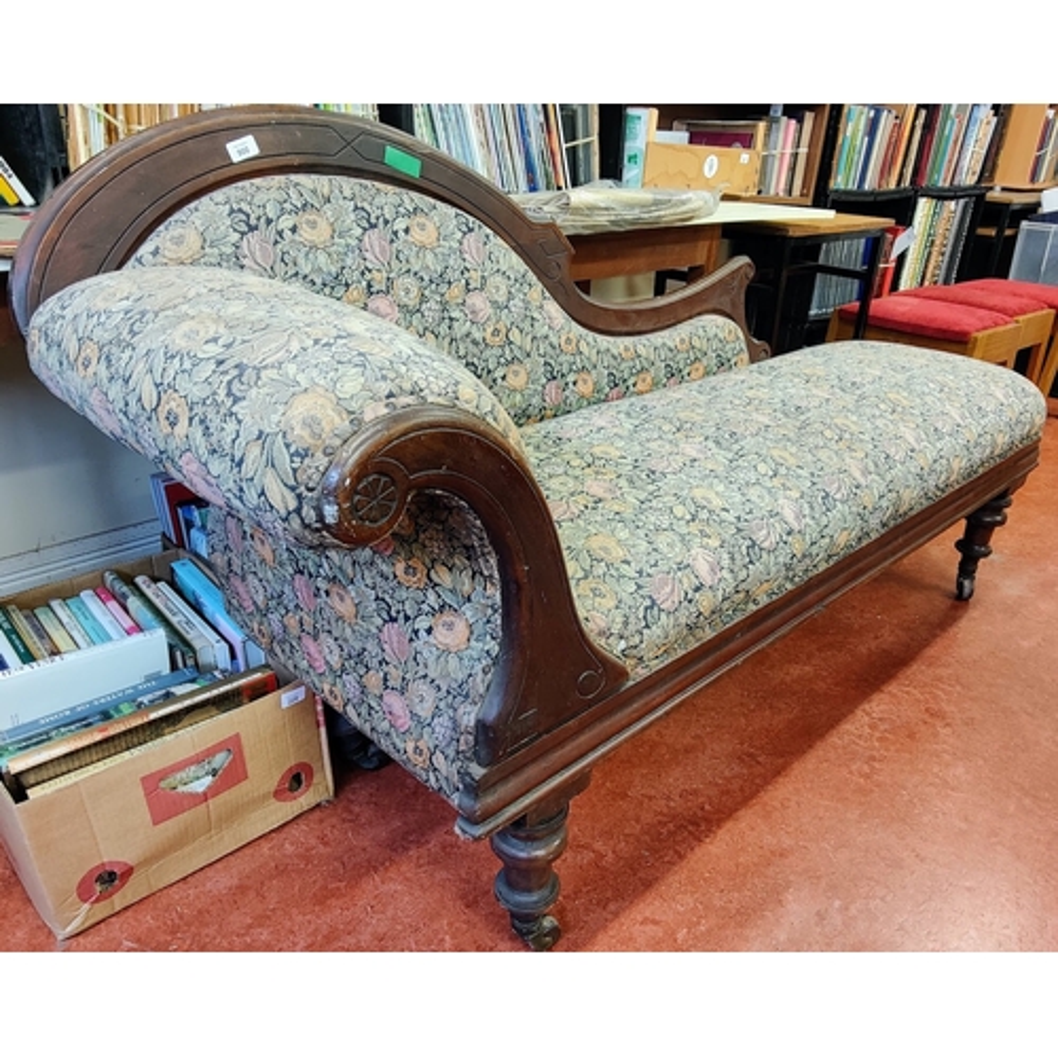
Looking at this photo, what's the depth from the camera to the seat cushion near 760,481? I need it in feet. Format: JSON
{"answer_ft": 5.4}
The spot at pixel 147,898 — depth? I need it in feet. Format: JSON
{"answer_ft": 5.2}
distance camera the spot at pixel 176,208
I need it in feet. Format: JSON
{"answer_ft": 5.0}
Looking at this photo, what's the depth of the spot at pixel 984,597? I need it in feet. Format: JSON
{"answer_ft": 8.0}
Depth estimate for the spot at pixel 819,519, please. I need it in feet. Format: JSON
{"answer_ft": 5.4}
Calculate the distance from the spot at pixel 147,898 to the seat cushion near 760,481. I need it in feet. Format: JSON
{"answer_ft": 3.4}
